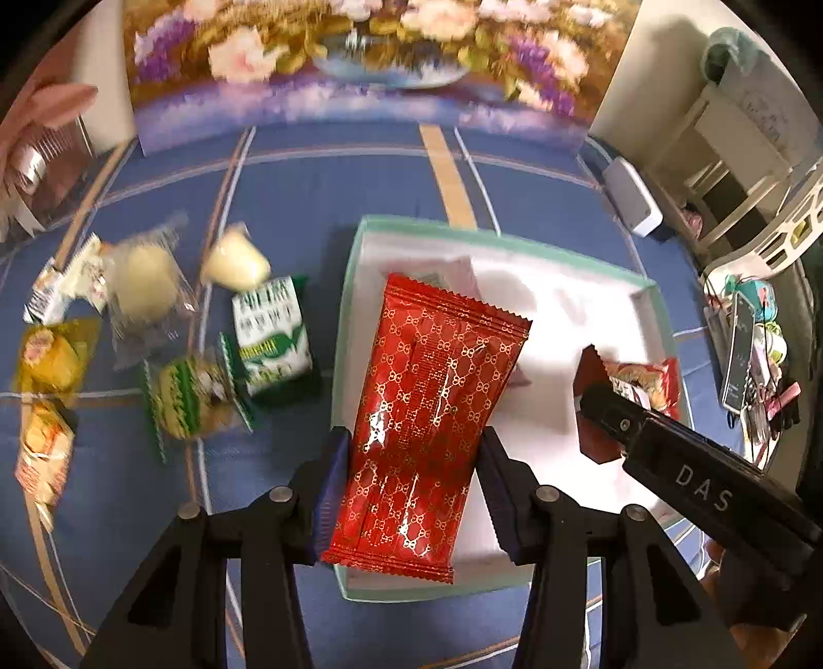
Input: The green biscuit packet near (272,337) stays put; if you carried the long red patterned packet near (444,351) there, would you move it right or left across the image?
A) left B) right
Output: A)
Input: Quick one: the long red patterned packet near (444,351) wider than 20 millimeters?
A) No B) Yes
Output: B)
